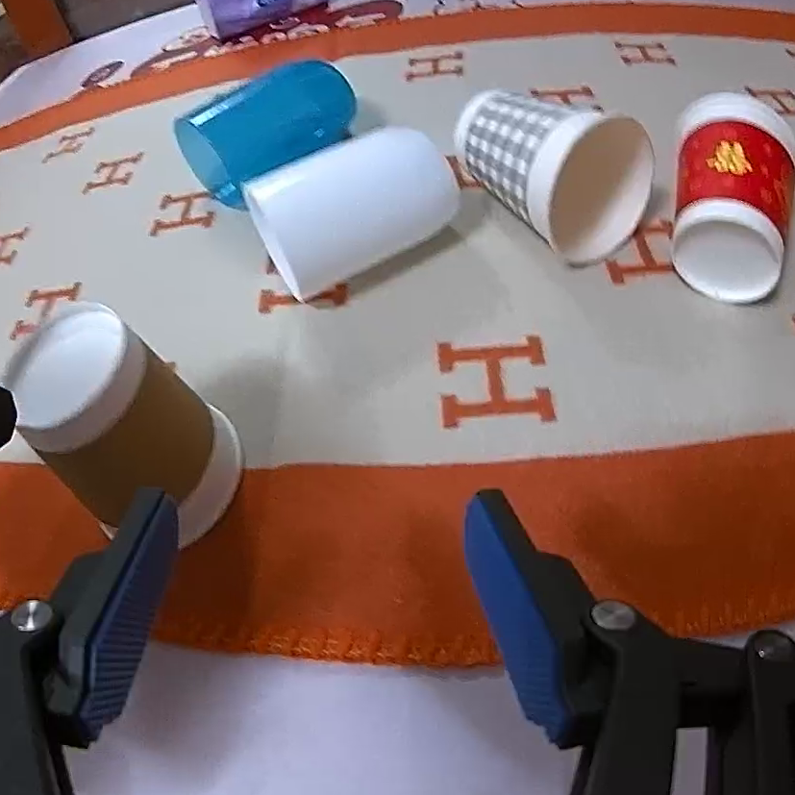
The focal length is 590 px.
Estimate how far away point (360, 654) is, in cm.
17.8
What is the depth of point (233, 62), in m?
0.520
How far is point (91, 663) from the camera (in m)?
0.070
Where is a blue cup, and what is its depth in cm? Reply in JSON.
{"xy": [294, 111], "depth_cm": 33.3}
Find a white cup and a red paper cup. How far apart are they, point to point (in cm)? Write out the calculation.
White cup: pixel (331, 214), depth ≈ 25.4 cm
Red paper cup: pixel (737, 162), depth ≈ 19.4 cm
Difference across the image ≈ 17.3 cm
Depth difference = 25.4 - 19.4 = 6.0 cm
Total distance = √(difference across the image² + depth difference²) = √(17.3² + 6.0²) = 18.3 cm
